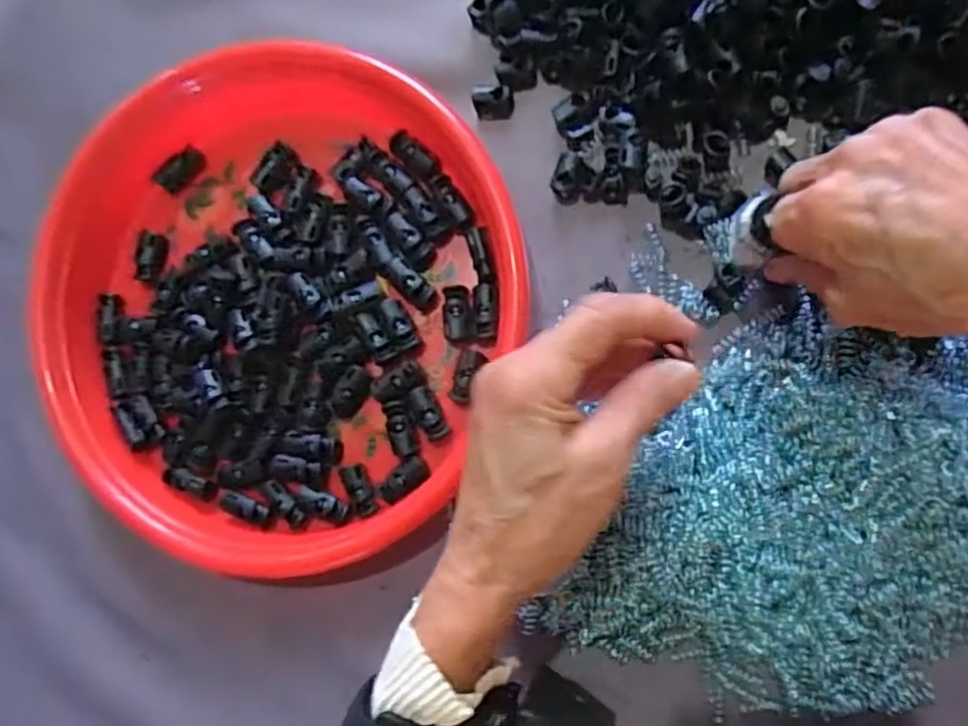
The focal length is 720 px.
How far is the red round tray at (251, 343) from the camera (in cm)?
36.3
